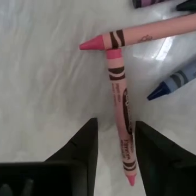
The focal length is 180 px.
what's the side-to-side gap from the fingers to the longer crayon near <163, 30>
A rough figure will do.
Right 2 cm.
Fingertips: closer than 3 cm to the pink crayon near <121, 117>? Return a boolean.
True
